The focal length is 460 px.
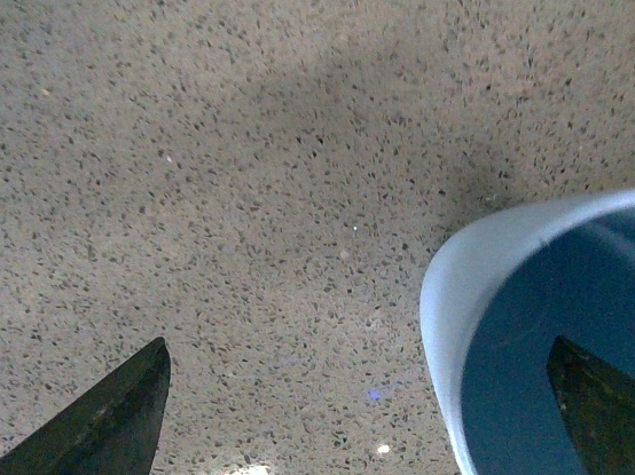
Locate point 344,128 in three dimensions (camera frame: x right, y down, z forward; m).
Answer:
(0.011, -0.044, 0.190)

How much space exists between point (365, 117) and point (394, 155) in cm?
2.0

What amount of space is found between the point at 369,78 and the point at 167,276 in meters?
0.118

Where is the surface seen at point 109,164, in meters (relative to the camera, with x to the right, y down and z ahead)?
(-0.088, -0.031, 0.193)

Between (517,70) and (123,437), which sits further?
(517,70)

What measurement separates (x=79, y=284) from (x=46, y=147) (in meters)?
0.060

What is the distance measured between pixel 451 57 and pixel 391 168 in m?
0.050

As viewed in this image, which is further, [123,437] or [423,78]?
[423,78]

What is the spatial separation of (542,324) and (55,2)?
0.782 ft

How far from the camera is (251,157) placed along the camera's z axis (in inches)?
7.55

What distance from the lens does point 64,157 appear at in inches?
7.60

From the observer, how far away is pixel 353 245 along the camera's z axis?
192 millimetres

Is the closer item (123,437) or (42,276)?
(123,437)

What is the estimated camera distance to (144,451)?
0.086 m

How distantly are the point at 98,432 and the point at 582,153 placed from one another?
0.191 metres

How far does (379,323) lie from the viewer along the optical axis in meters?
0.191

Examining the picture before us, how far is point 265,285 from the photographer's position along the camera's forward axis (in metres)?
0.194

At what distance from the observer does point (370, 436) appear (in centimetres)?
19.2

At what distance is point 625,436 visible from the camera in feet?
0.253

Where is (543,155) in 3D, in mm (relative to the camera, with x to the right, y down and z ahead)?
(90, -33, 183)

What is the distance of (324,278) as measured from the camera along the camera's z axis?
19.3cm
